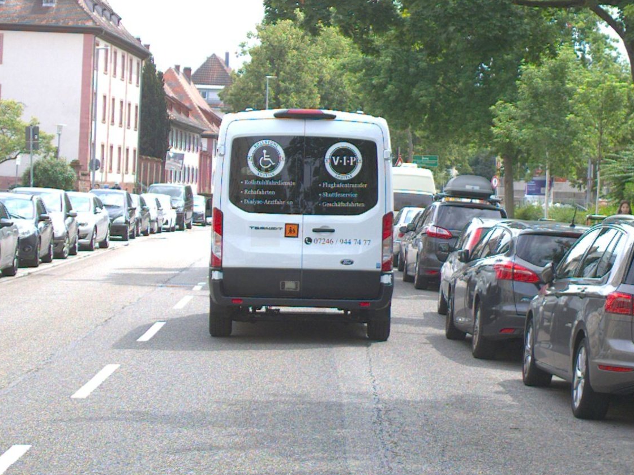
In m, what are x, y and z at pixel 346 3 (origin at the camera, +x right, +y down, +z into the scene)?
(0.58, -4.53, 37.79)

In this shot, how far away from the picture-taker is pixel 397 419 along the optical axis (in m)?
13.7

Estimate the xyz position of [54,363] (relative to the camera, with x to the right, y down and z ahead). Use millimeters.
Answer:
(-2433, 1165, 17968)

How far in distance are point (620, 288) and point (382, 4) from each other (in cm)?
2650

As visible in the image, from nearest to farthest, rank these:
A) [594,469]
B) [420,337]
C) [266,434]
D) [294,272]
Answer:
[594,469]
[266,434]
[294,272]
[420,337]

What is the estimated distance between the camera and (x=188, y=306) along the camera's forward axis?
2669 cm

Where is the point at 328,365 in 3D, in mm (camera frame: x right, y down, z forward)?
(101, 1181, 17990)

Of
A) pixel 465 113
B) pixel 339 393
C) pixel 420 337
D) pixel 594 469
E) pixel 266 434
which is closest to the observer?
pixel 594 469

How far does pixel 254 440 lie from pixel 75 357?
654 centimetres

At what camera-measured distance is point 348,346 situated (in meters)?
20.3

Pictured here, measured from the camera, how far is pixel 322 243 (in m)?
20.1

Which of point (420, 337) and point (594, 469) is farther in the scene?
point (420, 337)

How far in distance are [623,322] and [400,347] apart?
634cm

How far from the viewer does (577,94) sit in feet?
184

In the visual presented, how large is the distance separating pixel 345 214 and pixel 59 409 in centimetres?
632

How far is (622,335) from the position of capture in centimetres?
1449

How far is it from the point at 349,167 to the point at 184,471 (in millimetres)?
9378

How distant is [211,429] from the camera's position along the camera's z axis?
13.0 m

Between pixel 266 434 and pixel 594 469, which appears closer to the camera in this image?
pixel 594 469

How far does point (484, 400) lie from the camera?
15528 millimetres

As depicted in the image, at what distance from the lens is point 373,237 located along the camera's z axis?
20.1m

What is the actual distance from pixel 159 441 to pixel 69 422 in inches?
50.5

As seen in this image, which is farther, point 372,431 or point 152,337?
point 152,337
